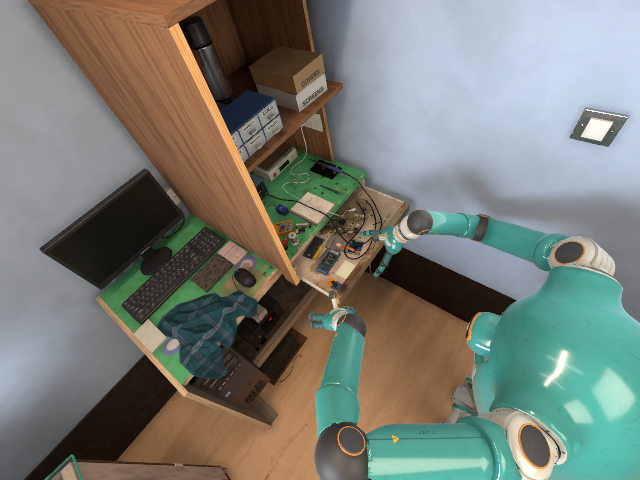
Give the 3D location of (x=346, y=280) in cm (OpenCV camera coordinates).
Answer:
(10.0, 15.3, 120.3)

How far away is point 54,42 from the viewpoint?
2.910ft

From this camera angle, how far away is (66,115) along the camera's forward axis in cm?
97.4

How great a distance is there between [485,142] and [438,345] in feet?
4.075

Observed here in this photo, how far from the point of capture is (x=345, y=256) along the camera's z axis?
4.185 feet

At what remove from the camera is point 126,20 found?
58.3 cm

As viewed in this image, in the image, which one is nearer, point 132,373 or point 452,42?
point 452,42

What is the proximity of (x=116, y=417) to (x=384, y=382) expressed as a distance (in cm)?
140.9

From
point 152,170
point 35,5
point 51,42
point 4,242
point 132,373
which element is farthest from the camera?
point 132,373

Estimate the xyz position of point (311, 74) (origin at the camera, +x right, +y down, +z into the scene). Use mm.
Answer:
(-28, -538, 1037)

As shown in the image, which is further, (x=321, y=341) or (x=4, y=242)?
(x=321, y=341)

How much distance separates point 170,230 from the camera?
1437 mm

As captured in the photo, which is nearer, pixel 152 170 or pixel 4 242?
pixel 4 242

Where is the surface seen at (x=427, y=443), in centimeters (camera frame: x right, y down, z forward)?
(16.9, 32.0, 50.2)

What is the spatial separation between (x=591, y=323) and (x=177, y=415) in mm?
2020

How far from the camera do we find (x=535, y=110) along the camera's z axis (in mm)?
841

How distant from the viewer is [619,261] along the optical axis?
1.005 metres

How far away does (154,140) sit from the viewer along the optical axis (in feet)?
3.293

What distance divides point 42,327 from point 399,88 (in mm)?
1524

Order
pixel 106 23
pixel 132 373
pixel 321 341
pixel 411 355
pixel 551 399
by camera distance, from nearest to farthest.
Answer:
pixel 551 399 < pixel 106 23 < pixel 132 373 < pixel 411 355 < pixel 321 341

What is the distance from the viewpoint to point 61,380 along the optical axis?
1320mm

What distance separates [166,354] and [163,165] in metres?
0.664

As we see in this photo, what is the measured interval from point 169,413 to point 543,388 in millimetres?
1956
